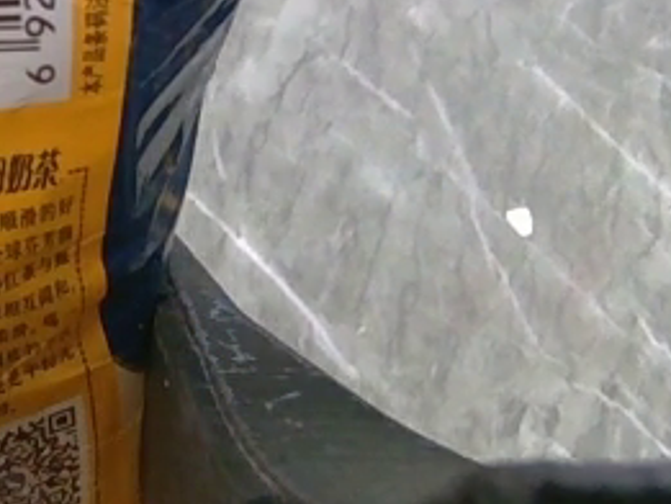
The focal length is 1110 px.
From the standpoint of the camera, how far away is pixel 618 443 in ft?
1.287

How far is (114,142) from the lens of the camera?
0.299ft

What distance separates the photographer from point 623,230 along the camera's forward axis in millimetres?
414

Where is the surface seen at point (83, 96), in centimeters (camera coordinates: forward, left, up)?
(8.6, 2.0, 1.2)

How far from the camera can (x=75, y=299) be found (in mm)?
101

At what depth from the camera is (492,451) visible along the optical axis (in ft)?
1.248

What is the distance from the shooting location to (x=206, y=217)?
375 millimetres

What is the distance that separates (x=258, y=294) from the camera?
37.2 cm

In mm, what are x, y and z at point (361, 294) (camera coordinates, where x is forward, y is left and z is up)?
(382, -6, -13)

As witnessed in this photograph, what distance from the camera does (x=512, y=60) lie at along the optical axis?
0.422m

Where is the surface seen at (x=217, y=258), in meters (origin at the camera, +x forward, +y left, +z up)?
(0.371, 0.040, -0.002)

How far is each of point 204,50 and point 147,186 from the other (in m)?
0.014

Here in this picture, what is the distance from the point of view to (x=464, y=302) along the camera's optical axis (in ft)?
1.283
